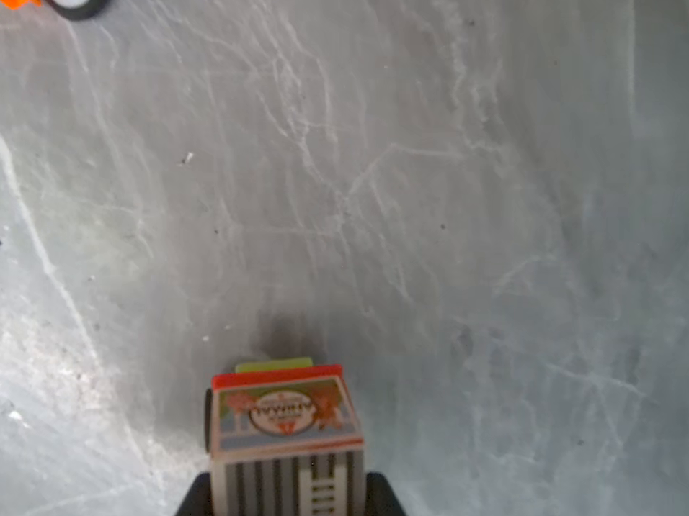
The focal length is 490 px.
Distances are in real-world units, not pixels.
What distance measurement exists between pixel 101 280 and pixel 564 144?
11.9 centimetres

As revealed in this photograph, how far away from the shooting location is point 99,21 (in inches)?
3.78

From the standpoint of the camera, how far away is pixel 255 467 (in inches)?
3.24

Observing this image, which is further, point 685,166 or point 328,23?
point 685,166

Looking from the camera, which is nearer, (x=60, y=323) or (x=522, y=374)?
(x=60, y=323)

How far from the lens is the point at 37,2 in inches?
3.51

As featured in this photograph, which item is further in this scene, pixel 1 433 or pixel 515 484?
pixel 515 484

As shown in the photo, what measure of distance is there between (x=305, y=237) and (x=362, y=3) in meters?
0.053

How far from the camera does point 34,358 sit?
0.107 metres

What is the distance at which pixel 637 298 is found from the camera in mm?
144

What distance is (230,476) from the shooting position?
0.082 meters

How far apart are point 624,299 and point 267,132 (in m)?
0.106

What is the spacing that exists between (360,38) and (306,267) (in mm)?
52

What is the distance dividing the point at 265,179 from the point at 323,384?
45 mm

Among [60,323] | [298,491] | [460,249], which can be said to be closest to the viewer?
[298,491]

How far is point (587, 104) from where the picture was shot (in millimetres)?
129

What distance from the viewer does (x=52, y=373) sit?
109mm

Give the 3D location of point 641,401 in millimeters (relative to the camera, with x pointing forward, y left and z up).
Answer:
(152, -83, -37)

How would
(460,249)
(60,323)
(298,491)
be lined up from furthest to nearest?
1. (460,249)
2. (60,323)
3. (298,491)

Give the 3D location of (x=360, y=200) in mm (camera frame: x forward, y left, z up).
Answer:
(119, -3, 14)

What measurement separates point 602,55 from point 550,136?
0.023 m

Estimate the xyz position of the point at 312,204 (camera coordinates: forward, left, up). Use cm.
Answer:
(11.6, 0.8, 1.3)

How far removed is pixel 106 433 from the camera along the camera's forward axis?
0.115 metres
